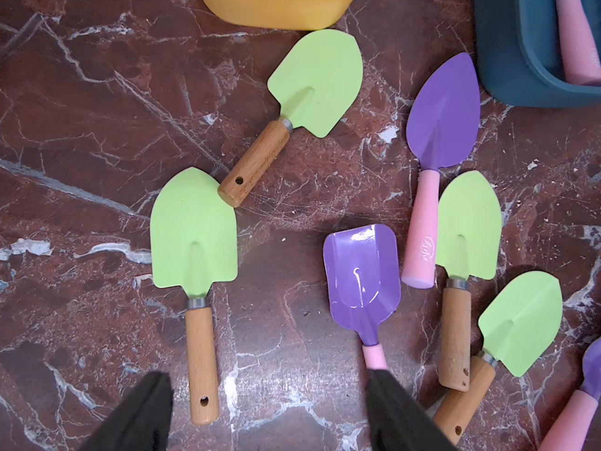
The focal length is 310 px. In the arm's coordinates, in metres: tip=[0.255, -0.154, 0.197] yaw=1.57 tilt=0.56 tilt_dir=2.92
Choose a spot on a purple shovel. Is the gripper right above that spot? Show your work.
Purple shovel: at (362, 250)
Spot straight below the gripper: (238, 288)
Error right in the picture ≈ 0.109 m
Error up in the picture ≈ 0.033 m
Picture right, in the arm's axes = (cos(yaw), sin(yaw)) = (cos(1.57), sin(1.57)) = (0.001, 1.000)
Picture up, in the arm's axes = (-sin(yaw), cos(yaw)) = (-1.000, 0.001)
Move = error right × picture right + error up × picture up = 0.109 × (0.001, 1.000) + 0.033 × (-1.000, 0.001) = (-0.033, 0.109) m
Target = tip + move = (0.255, -0.154) + (-0.033, 0.109) = (0.222, -0.045) m
Distance to move = √((-0.033)² + 0.109²) = 0.114 m
Lined up (within 0.02 m)? 0.114 ≥ 0.02, so no
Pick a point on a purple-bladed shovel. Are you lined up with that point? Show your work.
Purple-bladed shovel: at (445, 113)
Spot straight below the gripper: (238, 288)
Error right in the picture ≈ 0.201 m
Error up in the picture ≈ 0.156 m
Picture right, in the arm's axes = (cos(yaw), sin(yaw)) = (cos(1.57), sin(1.57)) = (0.001, 1.000)
Picture up, in the arm's axes = (-sin(yaw), cos(yaw)) = (-1.000, 0.001)
Move = error right × picture right + error up × picture up = 0.201 × (0.001, 1.000) + 0.156 × (-1.000, 0.001) = (-0.156, 0.201) m
Target = tip + move = (0.255, -0.154) + (-0.156, 0.201) = (0.099, 0.047) m
Distance to move = √((-0.156)² + 0.201²) = 0.254 m
Lined up (within 0.02 m)? 0.254 ≥ 0.02, so no
